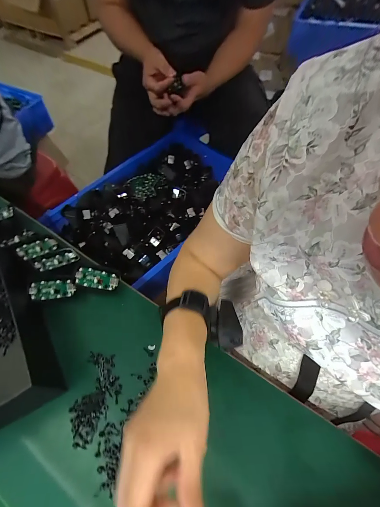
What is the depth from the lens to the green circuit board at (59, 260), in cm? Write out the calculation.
Opposite edges: (34, 268), (76, 253)
Physical span across the view ~ 7.6 cm
Span in pixels = sqrt((76 - 34)**2 + (268 - 253)**2) = 45 px
Focal length ~ 240 px
Depth = focal length * physical span / span in pixels = 240 * 7.6 / 45 = 40.5 cm
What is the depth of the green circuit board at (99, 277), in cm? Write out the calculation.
Opposite edges: (74, 275), (119, 282)
Physical span across the view ~ 7.3 cm
Span in pixels = sqrt((119 - 74)**2 + (282 - 275)**2) = 46 px
Depth = focal length * physical span / span in pixels = 240 * 7.3 / 46 = 38.1 cm
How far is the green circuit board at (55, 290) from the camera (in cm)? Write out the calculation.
Opposite edges: (28, 293), (76, 286)
Physical span across the view ~ 7.7 cm
Span in pixels = sqrt((76 - 28)**2 + (293 - 286)**2) = 49 px
Depth = focal length * physical span / span in pixels = 240 * 7.7 / 49 = 37.7 cm
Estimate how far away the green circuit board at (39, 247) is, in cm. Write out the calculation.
Opposite edges: (17, 255), (57, 242)
Physical span across the view ~ 7.3 cm
Span in pixels = sqrt((57 - 17)**2 + (255 - 242)**2) = 42 px
Depth = focal length * physical span / span in pixels = 240 * 7.3 / 42 = 41.7 cm
